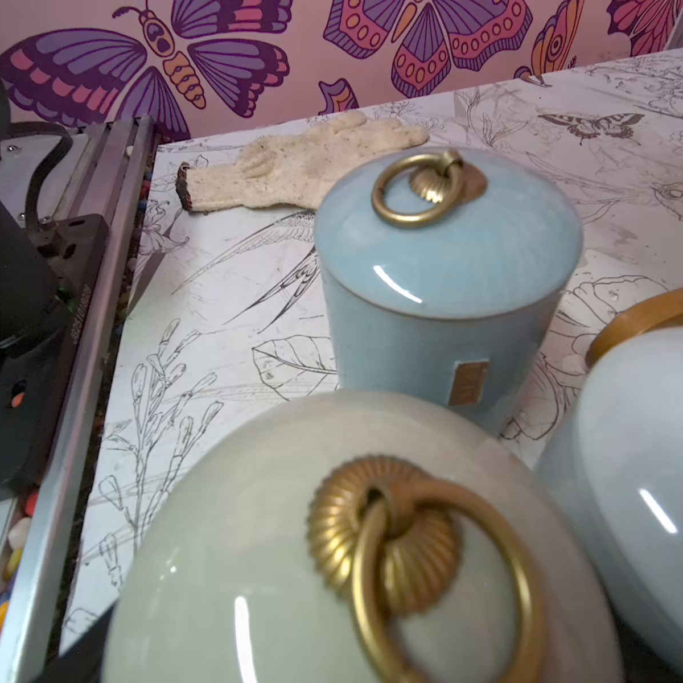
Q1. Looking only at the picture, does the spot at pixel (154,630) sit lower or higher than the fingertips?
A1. Lower.

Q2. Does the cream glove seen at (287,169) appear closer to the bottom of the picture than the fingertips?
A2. No.

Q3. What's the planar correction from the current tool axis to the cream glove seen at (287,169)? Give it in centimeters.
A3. Left by 5.8 cm, up by 6.2 cm.

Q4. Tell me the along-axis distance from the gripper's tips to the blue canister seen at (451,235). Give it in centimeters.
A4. 3.7 cm.

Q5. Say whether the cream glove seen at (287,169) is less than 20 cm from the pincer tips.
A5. No.

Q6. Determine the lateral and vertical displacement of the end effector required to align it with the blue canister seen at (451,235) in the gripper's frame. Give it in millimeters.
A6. Right by 24 mm, up by 65 mm.

